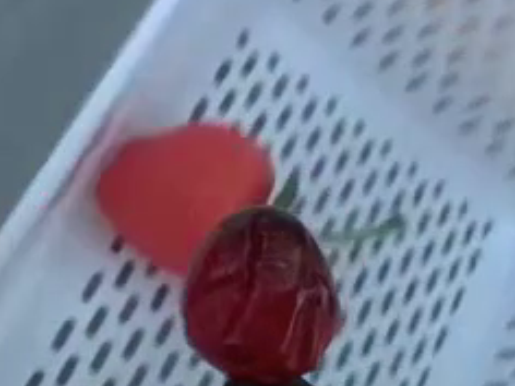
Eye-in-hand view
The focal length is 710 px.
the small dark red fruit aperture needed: 0.9 inches
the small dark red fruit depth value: 3.6 inches
